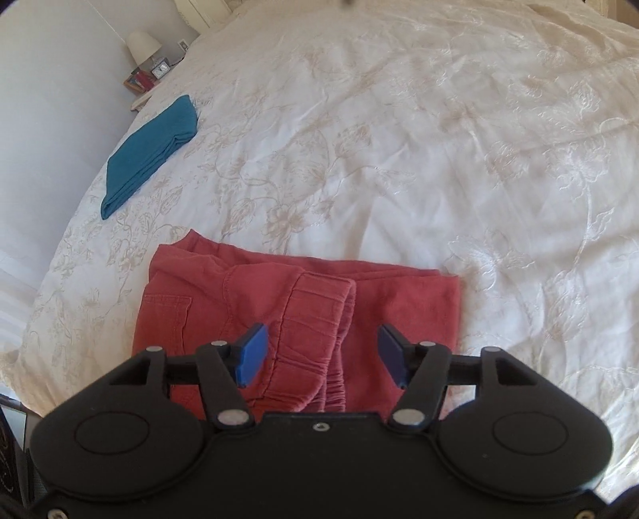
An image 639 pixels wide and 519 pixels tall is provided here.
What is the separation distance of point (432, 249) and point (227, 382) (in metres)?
0.223

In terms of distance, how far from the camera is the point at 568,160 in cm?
22.3

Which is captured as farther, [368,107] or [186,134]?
[186,134]

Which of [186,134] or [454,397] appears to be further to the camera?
[186,134]

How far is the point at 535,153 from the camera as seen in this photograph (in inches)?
9.63

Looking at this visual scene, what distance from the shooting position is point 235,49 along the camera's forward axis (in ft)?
2.623

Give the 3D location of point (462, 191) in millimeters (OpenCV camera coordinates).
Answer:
(136, -71, 267)

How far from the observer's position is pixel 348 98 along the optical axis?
403 millimetres

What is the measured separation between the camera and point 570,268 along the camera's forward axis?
189 mm

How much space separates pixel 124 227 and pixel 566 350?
721 millimetres

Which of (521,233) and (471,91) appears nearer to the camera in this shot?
(521,233)

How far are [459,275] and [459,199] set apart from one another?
82 millimetres

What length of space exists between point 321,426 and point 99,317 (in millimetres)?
559

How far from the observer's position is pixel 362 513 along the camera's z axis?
3.4 cm

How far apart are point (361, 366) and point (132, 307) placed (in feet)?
1.250

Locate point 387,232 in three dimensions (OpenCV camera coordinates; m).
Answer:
(0.059, -0.029, 0.278)

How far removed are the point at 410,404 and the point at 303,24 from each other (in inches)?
40.24

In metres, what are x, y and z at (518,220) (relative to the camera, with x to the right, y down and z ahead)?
(0.178, -0.039, 0.229)

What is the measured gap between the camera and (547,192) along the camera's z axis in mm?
224

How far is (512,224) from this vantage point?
0.231 m

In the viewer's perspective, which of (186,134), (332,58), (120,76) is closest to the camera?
(332,58)

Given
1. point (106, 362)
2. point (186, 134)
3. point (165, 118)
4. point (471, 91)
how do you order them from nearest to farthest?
point (471, 91) < point (106, 362) < point (186, 134) < point (165, 118)

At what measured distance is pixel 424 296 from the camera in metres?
0.224
